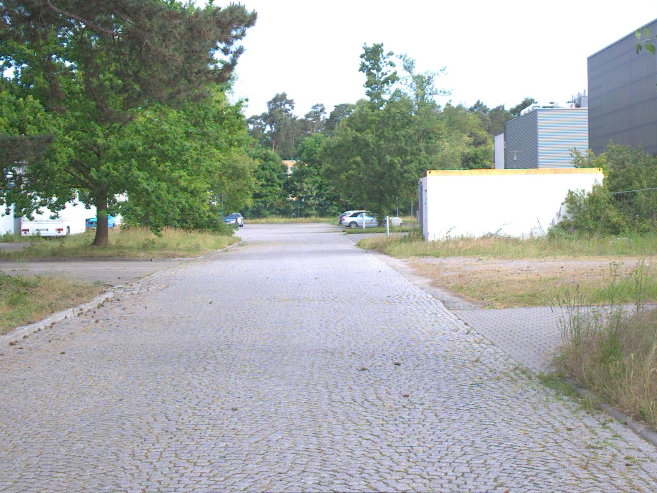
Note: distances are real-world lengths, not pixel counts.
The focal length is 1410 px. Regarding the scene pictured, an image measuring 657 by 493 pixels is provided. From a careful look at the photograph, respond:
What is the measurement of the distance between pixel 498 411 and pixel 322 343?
213 inches

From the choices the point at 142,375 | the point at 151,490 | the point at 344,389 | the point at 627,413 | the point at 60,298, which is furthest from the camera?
the point at 60,298

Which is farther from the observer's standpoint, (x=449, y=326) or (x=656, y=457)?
(x=449, y=326)

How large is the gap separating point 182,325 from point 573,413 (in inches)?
369

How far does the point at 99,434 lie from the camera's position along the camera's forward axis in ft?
32.3

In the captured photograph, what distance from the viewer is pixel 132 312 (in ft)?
74.9

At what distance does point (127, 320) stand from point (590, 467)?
41.7 feet

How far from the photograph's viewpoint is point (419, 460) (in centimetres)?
882

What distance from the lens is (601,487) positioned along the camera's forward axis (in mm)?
8074

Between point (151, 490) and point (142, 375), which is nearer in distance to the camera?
point (151, 490)

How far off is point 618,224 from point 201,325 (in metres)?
30.5

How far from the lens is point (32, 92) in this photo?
46.9 metres

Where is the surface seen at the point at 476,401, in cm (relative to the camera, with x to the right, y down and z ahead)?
(122, 127, 1155)

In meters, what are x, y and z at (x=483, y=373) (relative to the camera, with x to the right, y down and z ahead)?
(1.49, 1.21, 13.51)

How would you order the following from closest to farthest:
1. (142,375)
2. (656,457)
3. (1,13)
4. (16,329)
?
1. (656,457)
2. (142,375)
3. (16,329)
4. (1,13)

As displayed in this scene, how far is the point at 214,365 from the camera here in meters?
14.3

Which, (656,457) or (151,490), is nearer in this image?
(151,490)

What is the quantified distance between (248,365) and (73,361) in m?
2.09

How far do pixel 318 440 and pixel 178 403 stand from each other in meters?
2.16

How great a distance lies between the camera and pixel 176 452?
9.13m

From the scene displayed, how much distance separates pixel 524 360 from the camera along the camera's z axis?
48.5 ft

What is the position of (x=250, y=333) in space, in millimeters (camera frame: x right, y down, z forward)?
(-990, 1092, 17866)

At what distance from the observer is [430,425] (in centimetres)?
1036
